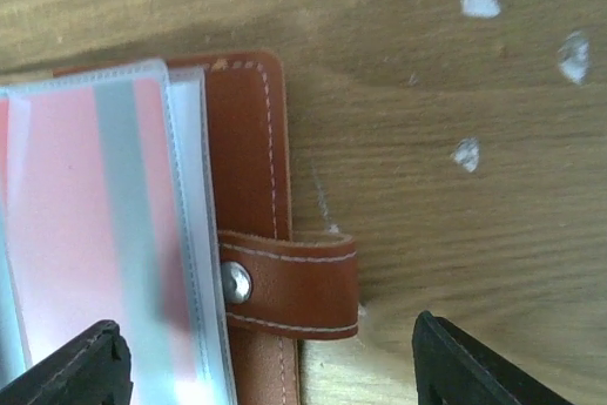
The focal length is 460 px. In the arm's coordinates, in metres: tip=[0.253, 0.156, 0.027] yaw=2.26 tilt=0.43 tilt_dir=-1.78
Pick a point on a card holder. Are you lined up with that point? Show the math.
Card holder: at (258, 150)
Where the gripper would land: (278, 334)
Offset right in the image ≈ -0.005 m
Offset up in the image ≈ 0.039 m
Image right, in the arm's axes = (cos(yaw), sin(yaw)) = (cos(2.26), sin(2.26)) = (-0.636, 0.772)
Image up, in the arm's axes = (-sin(yaw), cos(yaw)) = (-0.772, -0.636)
Move = offset right × image right + offset up × image up = -0.005 × (-0.636, 0.772) + 0.039 × (-0.772, -0.636) = (-0.027, -0.029) m
Target = tip + move = (0.253, 0.156) + (-0.027, -0.029) = (0.226, 0.127) m
Distance to move = √((-0.027)² + (-0.029)²) = 0.040 m
Lined up (within 0.02 m)? 0.040 ≥ 0.02, so no
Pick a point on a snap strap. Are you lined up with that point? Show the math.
Snap strap: at (291, 284)
Where the gripper would land: (278, 334)
Offset right in the image ≈ 0.003 m
Offset up in the image ≈ 0.012 m
Image right, in the arm's axes = (cos(yaw), sin(yaw)) = (cos(2.26), sin(2.26)) = (-0.636, 0.772)
Image up, in the arm's axes = (-sin(yaw), cos(yaw)) = (-0.772, -0.636)
Move = offset right × image right + offset up × image up = 0.003 × (-0.636, 0.772) + 0.012 × (-0.772, -0.636) = (-0.011, -0.005) m
Target = tip + move = (0.253, 0.156) + (-0.011, -0.005) = (0.242, 0.151) m
Distance to move = √((-0.011)² + (-0.005)²) = 0.012 m
Lined up (within 0.02 m)? 0.012 < 0.02, so yes
